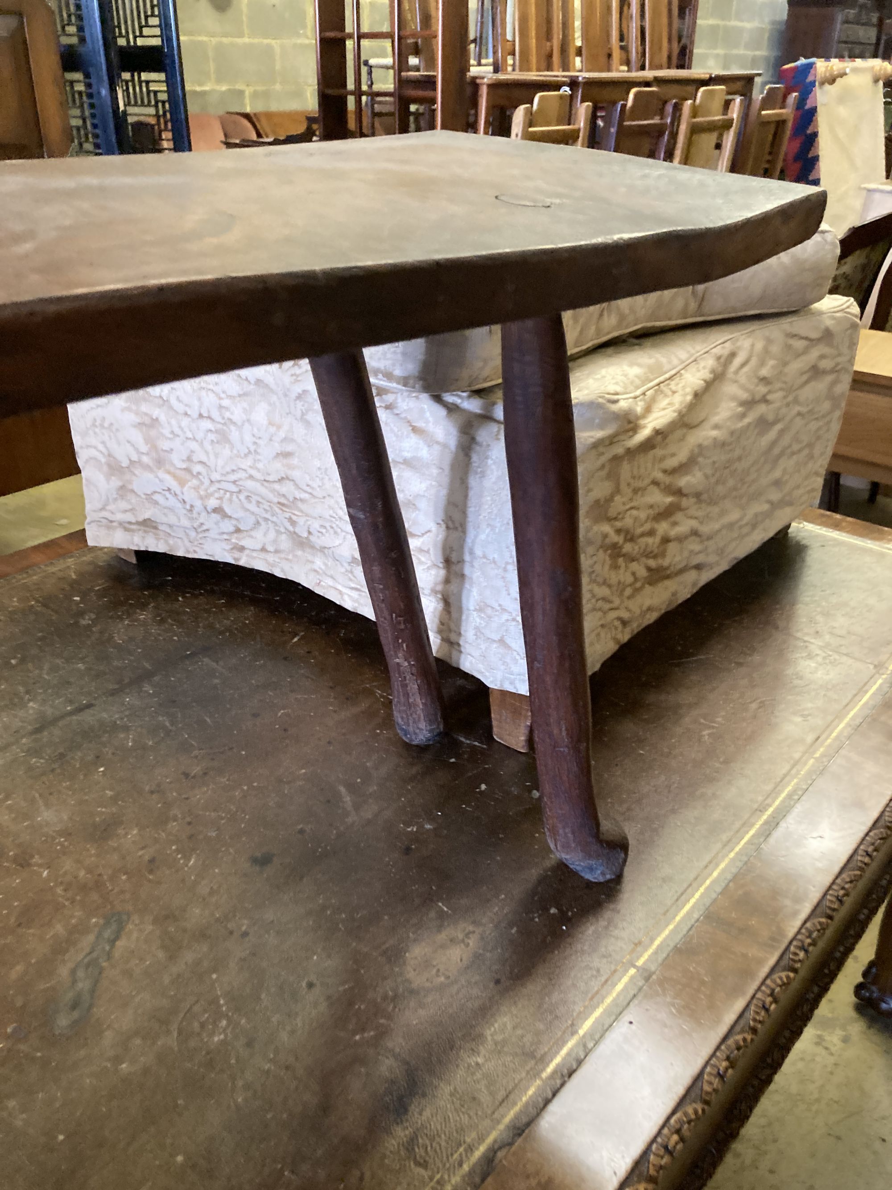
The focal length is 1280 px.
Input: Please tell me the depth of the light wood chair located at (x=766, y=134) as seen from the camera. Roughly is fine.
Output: 4.1 m.
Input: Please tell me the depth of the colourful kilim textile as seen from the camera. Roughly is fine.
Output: 4.4 m.
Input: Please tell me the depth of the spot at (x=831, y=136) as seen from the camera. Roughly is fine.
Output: 4.4 m.
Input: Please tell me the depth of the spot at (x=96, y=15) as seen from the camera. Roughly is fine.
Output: 3.0 m.
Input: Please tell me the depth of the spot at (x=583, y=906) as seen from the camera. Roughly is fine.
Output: 1.6 m.
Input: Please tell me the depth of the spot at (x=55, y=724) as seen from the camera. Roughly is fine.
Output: 1.8 m.
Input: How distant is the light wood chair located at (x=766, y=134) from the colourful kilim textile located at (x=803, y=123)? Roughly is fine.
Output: 0.4 m.
